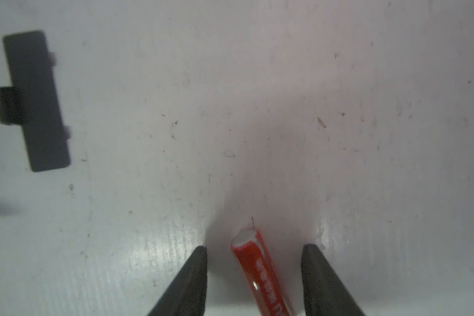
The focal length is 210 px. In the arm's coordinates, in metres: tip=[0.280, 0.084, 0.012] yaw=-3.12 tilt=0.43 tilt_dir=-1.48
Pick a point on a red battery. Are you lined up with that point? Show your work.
Red battery: at (259, 268)
Where the gripper would land: (242, 255)
Offset right in the picture ~ 0.007 m
Offset up in the picture ~ 0.001 m
Picture right, in the arm's axes = (cos(yaw), sin(yaw)) = (cos(-3.12), sin(-3.12)) = (-1.000, -0.022)
Picture up, in the arm's axes = (-sin(yaw), cos(yaw)) = (0.022, -1.000)
Move = offset right * picture right + offset up * picture up = 0.007 * (-1.000, -0.022) + 0.001 * (0.022, -1.000) = (-0.007, -0.001) m
Goal = tip + move = (0.280, 0.084) + (-0.007, -0.001) = (0.273, 0.083) m
Distance to move = sqrt((-0.007)**2 + (-0.001)**2) = 0.007 m
Lined up (within 0.02 m)? 0.007 < 0.02, so yes
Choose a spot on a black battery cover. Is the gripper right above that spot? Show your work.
Black battery cover: at (33, 101)
Where the gripper would land: (242, 255)
Offset right in the picture ~ -0.092 m
Offset up in the picture ~ 0.064 m
Picture right, in the arm's axes = (cos(yaw), sin(yaw)) = (cos(-3.12), sin(-3.12)) = (-1.000, -0.022)
Picture up, in the arm's axes = (-sin(yaw), cos(yaw)) = (0.022, -1.000)
Move = offset right * picture right + offset up * picture up = -0.092 * (-1.000, -0.022) + 0.064 * (0.022, -1.000) = (0.093, -0.062) m
Goal = tip + move = (0.280, 0.084) + (0.093, -0.062) = (0.373, 0.022) m
Distance to move = sqrt(0.093**2 + (-0.062)**2) = 0.112 m
Lined up (within 0.02 m)? 0.112 >= 0.02, so no
